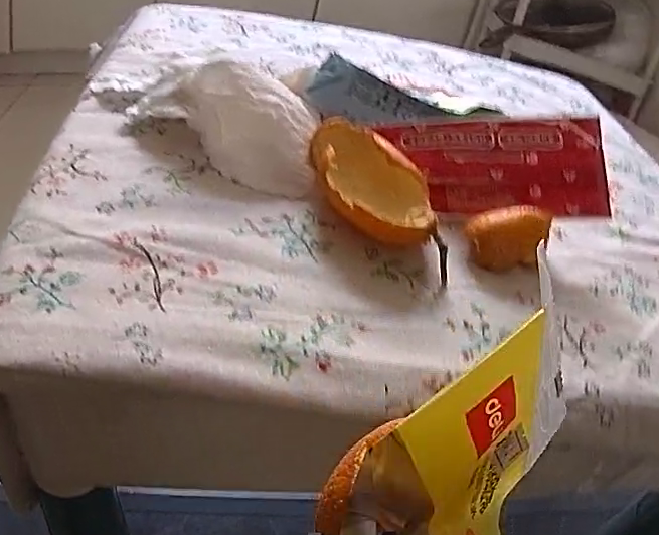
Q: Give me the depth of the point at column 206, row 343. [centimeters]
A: ~23.7 cm
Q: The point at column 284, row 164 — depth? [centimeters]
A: ~34.3 cm
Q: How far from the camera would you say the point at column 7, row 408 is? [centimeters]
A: ~22.5 cm
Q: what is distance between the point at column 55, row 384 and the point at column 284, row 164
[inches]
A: ~7.1 in
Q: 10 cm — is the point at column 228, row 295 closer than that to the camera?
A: no
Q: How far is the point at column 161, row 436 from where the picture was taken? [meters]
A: ~0.236 m
